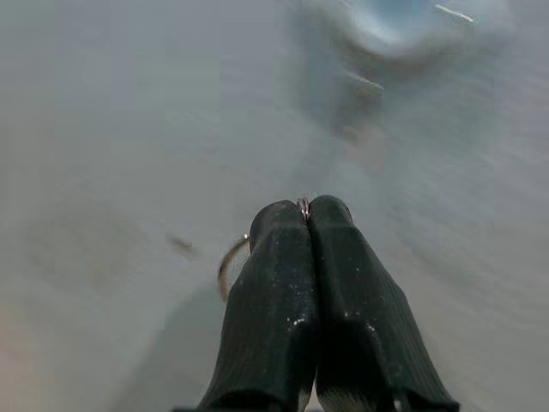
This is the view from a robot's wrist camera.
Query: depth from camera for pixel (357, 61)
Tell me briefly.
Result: Roughly 9.8 cm from the viewpoint.
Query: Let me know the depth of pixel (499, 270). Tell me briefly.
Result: Roughly 9.8 cm.
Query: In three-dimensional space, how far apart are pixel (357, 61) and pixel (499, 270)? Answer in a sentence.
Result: They're about 7.2 cm apart.
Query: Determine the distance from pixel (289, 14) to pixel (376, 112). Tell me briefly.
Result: Close to 3.9 cm.
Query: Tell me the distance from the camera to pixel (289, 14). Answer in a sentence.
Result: Its depth is about 10.4 cm.
